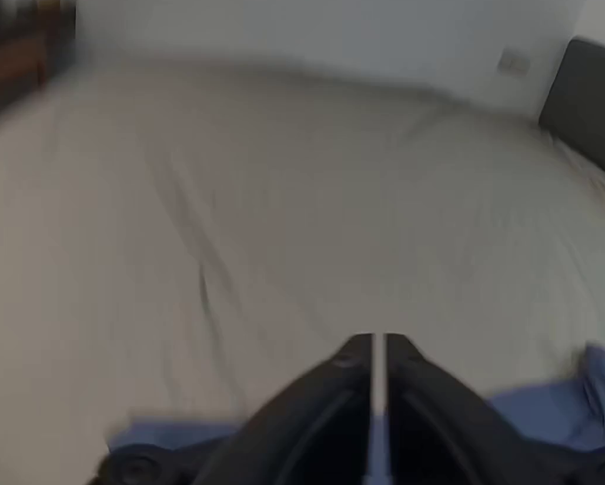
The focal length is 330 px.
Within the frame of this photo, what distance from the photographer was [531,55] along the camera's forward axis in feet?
3.670

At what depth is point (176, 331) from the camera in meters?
0.339

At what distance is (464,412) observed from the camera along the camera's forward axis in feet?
0.214

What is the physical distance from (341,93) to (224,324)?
0.884m

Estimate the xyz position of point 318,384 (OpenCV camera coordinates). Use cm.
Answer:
(0.3, 3.8, 8.4)

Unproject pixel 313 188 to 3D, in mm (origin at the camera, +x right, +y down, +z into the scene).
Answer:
(18, -92, 569)

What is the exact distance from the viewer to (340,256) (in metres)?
0.457

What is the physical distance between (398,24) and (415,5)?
0.107 metres

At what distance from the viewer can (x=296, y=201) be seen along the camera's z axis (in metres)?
0.537

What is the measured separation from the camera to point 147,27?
1104 mm

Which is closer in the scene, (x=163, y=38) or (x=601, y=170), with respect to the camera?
(x=601, y=170)

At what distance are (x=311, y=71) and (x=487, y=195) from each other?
843mm

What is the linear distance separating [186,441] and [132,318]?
0.473ft

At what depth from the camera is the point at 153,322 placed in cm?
34.1

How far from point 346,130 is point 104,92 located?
681 mm

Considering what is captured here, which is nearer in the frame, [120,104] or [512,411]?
[512,411]

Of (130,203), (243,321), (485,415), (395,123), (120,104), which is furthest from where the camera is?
(395,123)

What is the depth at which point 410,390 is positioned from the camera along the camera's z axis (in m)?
0.079

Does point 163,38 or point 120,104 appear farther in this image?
point 163,38

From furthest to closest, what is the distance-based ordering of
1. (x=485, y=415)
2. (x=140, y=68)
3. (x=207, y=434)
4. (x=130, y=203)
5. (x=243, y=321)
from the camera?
(x=140, y=68)
(x=130, y=203)
(x=243, y=321)
(x=207, y=434)
(x=485, y=415)

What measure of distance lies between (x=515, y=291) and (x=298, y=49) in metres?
1.181

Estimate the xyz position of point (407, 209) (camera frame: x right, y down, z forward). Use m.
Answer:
(0.183, -0.057, 0.563)

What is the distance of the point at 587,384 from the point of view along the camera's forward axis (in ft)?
1.004
